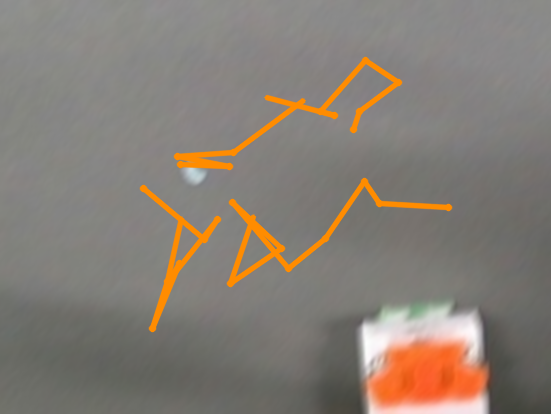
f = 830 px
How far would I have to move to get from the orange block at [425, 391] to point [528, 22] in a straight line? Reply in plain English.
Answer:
Roughly 4 inches in a straight line.
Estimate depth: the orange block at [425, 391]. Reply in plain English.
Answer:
Roughly 9 inches.
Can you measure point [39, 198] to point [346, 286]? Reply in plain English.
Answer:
Roughly 4 inches in a straight line.
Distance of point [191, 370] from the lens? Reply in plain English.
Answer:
11 inches.
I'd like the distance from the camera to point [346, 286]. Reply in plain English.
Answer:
10 inches, roughly.
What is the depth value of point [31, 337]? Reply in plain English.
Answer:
I'd say 11 inches.
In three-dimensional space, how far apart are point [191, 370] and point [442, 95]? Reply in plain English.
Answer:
Straight line: 5 inches.
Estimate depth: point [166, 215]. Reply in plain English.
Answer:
The camera is 10 inches from point [166, 215].
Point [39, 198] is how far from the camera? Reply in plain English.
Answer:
Somewhere near 10 inches.
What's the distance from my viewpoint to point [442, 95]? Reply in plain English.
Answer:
The depth is 10 inches.
